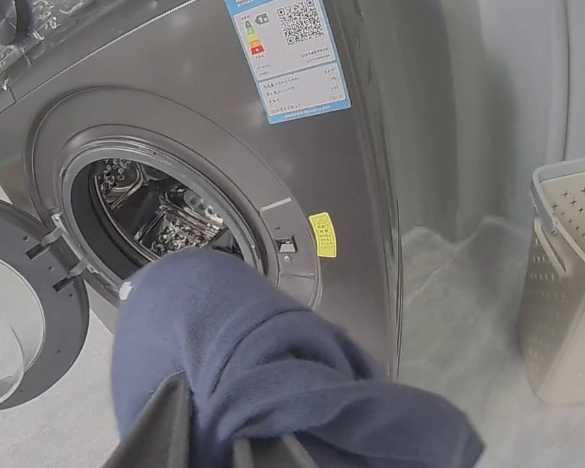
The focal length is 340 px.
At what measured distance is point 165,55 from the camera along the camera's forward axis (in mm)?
241

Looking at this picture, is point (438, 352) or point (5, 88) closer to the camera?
point (5, 88)

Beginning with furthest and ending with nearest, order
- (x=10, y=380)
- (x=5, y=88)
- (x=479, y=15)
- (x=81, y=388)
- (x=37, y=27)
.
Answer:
(x=81, y=388), (x=479, y=15), (x=10, y=380), (x=5, y=88), (x=37, y=27)

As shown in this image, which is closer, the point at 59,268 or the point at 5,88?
the point at 5,88

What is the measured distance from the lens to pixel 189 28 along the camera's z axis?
223 millimetres

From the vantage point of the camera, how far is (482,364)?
65.5 centimetres

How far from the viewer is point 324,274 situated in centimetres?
36.8

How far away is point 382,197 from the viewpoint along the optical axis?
1.005 feet

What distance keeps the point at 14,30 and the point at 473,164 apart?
36.17 inches

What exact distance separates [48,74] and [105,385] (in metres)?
0.837

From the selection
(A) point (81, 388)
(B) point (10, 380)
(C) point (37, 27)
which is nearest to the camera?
(C) point (37, 27)

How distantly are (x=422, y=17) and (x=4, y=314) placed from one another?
96.4cm

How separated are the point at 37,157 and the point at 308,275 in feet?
1.315

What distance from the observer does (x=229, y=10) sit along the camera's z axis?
0.210m

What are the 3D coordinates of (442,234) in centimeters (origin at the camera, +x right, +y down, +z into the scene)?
(42.7, 0.7, 95.7)

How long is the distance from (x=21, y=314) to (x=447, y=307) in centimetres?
87.9

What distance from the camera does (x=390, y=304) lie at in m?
0.392

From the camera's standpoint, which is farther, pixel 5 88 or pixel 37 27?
pixel 5 88

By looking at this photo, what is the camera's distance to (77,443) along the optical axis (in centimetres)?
65.4

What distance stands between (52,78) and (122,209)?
1.414 ft

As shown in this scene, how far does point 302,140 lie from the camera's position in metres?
0.271

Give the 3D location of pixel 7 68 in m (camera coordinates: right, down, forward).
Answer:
(-0.313, -0.188, 0.261)

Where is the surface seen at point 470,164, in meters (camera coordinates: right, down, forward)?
(0.436, -0.158, 0.791)
